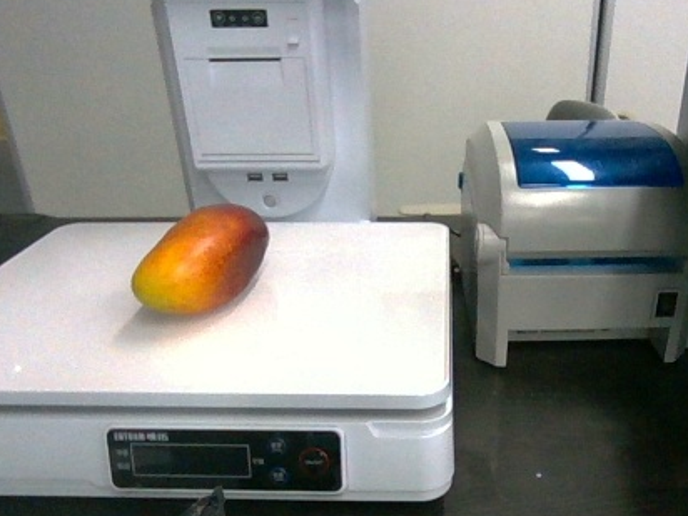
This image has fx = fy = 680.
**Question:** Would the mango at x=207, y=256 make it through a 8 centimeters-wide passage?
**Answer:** yes

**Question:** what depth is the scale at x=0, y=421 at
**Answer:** 14.7 inches

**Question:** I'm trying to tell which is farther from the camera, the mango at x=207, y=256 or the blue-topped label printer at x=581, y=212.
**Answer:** the blue-topped label printer

